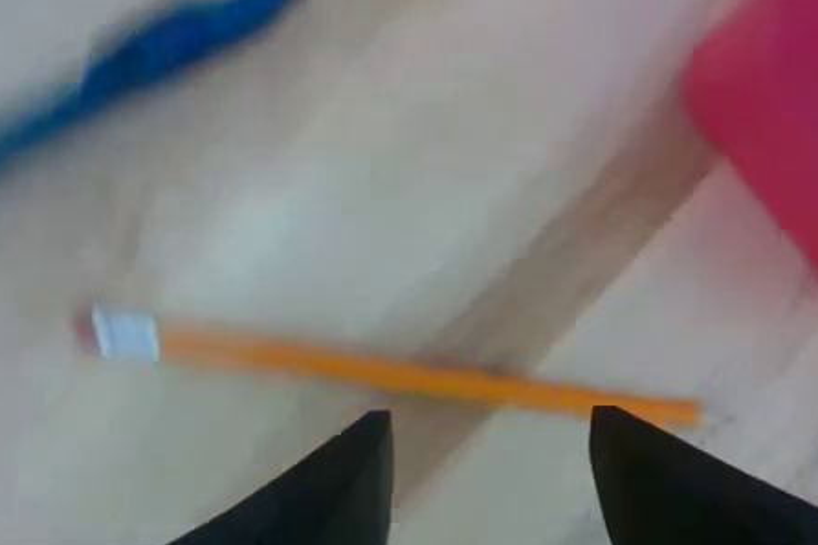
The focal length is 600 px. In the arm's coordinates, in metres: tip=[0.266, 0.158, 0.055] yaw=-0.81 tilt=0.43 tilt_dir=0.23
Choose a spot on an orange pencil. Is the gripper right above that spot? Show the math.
Orange pencil: pixel (395, 373)
Where the gripper would land: (421, 402)
Offset right in the picture: about -0.008 m
Offset up in the picture: about 0.009 m
Picture right, in the arm's axes = (cos(yaw), sin(yaw)) = (cos(-0.81), sin(-0.81)) = (0.689, -0.724)
Picture up, in the arm's axes = (-sin(yaw), cos(yaw)) = (0.724, 0.689)
Move = offset right * picture right + offset up * picture up = -0.008 * (0.689, -0.724) + 0.009 * (0.724, 0.689) = (0.001, 0.012) m
Goal = tip + move = (0.266, 0.158) + (0.001, 0.012) = (0.267, 0.170) m
Length of the move = sqrt(0.001^2 + 0.012^2) = 0.012 m
Lined up (within 0.02 m)? 0.012 < 0.02, so yes
